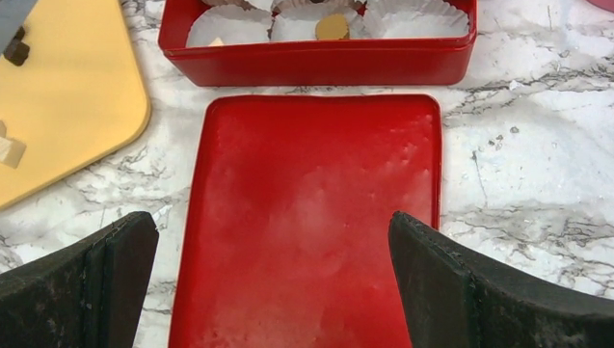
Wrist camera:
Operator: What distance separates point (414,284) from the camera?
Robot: Roughly 12.1 cm.
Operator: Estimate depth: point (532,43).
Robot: Roughly 33.7 cm.
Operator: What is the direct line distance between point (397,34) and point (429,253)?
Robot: Roughly 28.5 cm.
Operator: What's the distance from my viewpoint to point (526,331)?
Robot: Roughly 6.5 cm.
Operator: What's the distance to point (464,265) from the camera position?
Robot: Roughly 9.5 cm.
